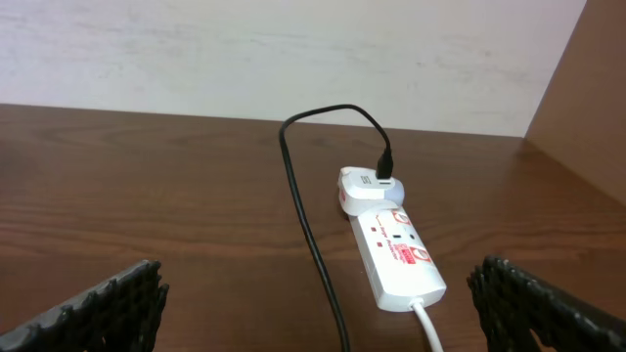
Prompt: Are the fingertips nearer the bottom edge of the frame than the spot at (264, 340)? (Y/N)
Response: N.

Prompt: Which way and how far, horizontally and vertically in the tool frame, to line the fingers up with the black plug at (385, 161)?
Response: Move the gripper 83 millimetres right and 64 millimetres down.

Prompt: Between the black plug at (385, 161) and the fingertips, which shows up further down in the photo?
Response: The fingertips are further down in the photo.

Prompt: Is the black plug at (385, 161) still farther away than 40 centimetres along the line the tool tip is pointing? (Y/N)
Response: N

